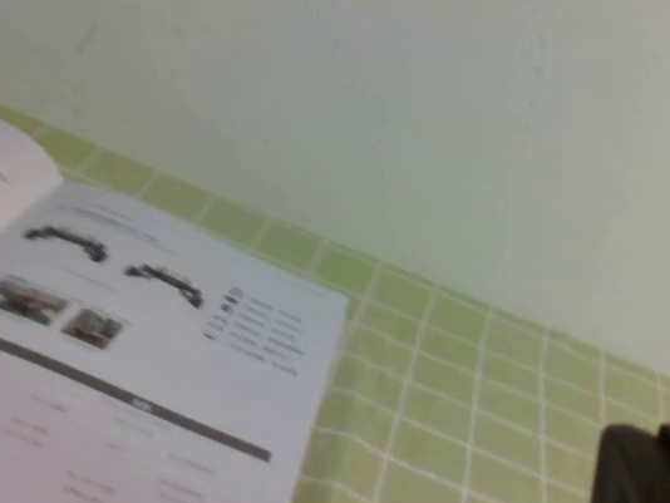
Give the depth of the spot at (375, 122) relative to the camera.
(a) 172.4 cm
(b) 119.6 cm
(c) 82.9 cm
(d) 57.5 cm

(d) 57.5 cm

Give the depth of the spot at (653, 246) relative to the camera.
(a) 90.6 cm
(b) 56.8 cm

(b) 56.8 cm

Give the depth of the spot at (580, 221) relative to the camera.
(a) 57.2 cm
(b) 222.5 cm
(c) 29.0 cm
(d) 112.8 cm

(a) 57.2 cm

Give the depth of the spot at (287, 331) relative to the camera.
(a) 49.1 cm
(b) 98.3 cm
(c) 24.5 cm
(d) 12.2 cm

(a) 49.1 cm

